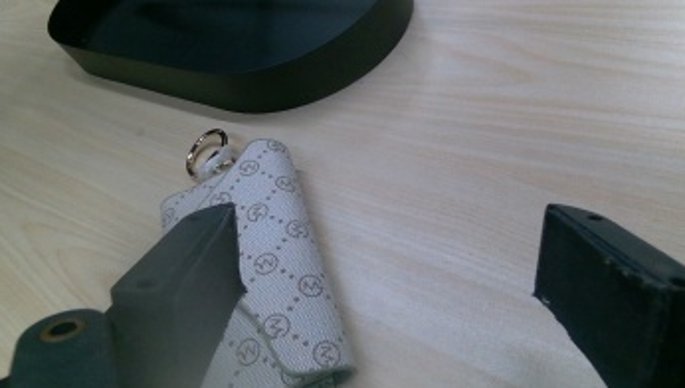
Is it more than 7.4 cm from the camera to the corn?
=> I can't spot any corn.
Is the pouch less than 20 cm out from the lens?
=> yes
Can you see the tray?
=> yes
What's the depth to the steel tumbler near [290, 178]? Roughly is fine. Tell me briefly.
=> The camera can't see the steel tumbler from here.
